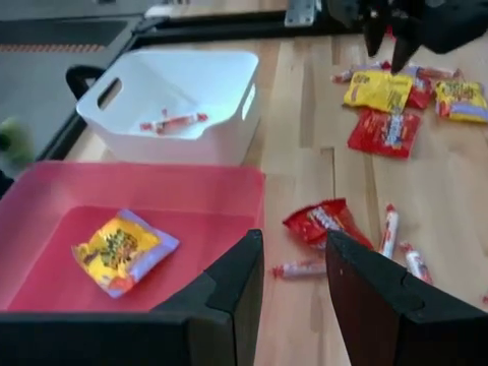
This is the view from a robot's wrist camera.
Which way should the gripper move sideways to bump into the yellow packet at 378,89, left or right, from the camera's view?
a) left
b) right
b
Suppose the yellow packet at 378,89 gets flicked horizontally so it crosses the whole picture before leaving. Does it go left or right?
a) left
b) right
a
